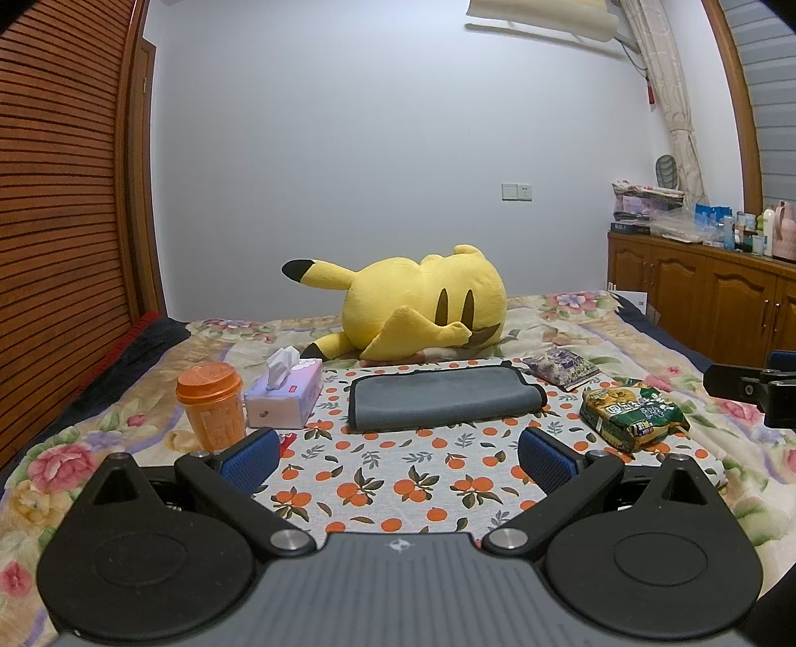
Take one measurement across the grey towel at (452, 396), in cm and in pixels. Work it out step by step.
True size: about 30.4 cm
Edges: (348, 407), (541, 387)
Size in pixels = sqrt((541 - 348)^2 + (407 - 387)^2) = 194 px
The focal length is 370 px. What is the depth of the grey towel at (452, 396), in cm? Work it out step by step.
Distance = focal length * true size / size in pixels = 370 * 30.4 / 194 = 58.0 cm
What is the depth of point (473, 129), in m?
1.676
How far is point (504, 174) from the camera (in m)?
1.763
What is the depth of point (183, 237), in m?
1.729
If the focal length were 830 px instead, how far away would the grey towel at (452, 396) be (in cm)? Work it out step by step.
Distance = focal length * true size / size in pixels = 830 * 30.4 / 194 = 130.1 cm
